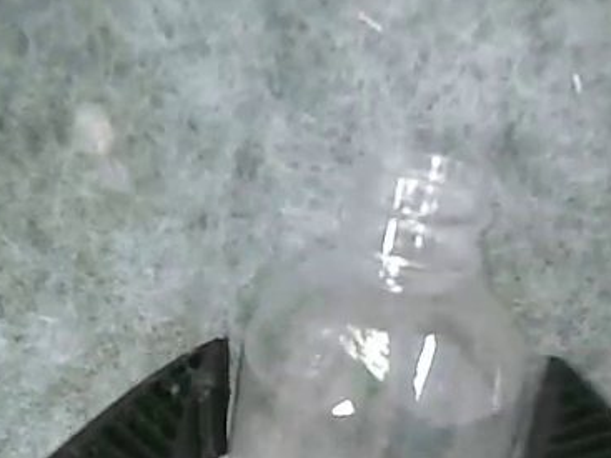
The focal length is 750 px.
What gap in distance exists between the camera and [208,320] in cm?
13.4

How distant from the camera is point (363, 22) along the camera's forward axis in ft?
0.394

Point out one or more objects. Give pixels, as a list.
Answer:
- uncapped clear bottle [405,238]

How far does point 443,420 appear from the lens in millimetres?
131

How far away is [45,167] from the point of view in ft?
0.412

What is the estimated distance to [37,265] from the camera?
0.429 feet

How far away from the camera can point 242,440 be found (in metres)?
0.134

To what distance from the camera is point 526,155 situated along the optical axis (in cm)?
12.6

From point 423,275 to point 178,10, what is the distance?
0.058 m

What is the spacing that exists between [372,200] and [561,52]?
3.9cm

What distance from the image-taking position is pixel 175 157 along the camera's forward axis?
0.125 metres

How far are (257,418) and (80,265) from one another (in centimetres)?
4.1

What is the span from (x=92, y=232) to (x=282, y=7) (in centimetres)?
4.9

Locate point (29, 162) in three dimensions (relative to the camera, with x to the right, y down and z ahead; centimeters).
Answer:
(-4.6, -1.1, 12.5)

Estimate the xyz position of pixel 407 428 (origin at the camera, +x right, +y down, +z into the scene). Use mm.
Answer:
(18, 35, 131)
